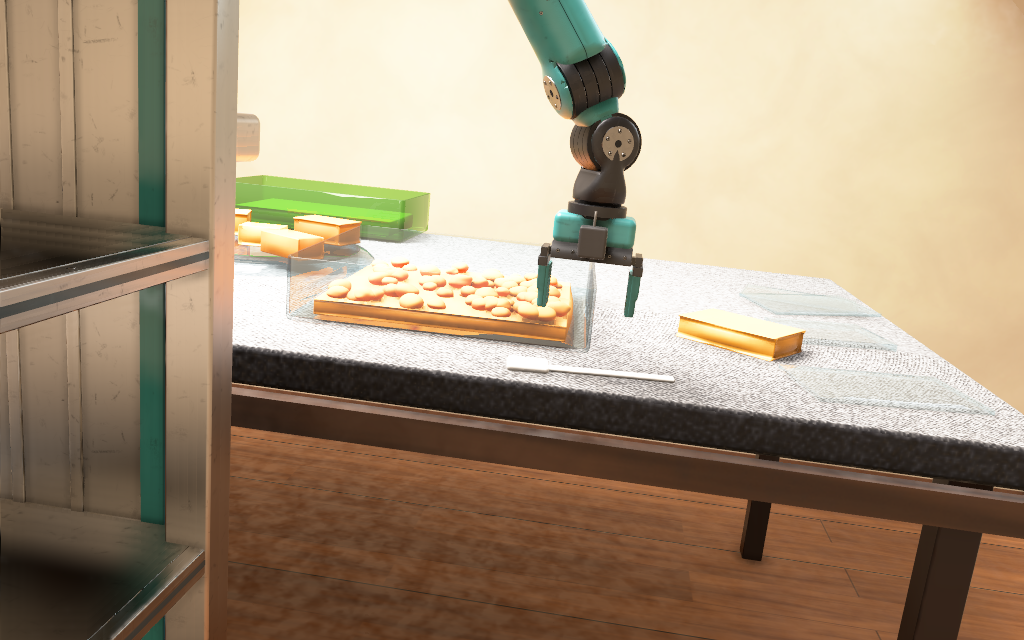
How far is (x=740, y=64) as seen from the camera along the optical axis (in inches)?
96.93

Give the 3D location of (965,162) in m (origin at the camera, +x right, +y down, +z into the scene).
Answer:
(1.322, -0.459, 2.436)

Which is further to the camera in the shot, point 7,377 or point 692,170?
point 692,170

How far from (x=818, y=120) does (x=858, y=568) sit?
1268 millimetres

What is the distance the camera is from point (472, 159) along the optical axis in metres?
2.63

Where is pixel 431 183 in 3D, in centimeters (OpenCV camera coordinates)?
(-25.6, -43.5, 266.1)

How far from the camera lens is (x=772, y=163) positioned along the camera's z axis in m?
2.51

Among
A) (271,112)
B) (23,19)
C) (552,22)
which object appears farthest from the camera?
(271,112)

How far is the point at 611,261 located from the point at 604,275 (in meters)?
0.80

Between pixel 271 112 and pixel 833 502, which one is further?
pixel 271 112

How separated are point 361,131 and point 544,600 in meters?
1.56

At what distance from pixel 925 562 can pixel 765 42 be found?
182.2 centimetres

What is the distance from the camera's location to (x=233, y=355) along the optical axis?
3.312ft

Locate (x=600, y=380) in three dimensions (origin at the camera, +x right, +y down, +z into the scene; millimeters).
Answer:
(107, 73, 1008)

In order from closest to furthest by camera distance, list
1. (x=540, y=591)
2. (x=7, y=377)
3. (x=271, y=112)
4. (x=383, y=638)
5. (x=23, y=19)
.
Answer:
(x=23, y=19), (x=7, y=377), (x=383, y=638), (x=540, y=591), (x=271, y=112)

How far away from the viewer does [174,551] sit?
2.248 ft

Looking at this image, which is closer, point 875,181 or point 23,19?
point 23,19

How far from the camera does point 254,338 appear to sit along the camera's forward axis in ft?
3.42

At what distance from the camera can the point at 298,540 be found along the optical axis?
2.02 m

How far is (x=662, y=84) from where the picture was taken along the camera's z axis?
2.50 meters

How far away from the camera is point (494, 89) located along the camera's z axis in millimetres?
2572

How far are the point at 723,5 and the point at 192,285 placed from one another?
217.6 centimetres

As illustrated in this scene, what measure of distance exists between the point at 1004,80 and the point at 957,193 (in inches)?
13.08
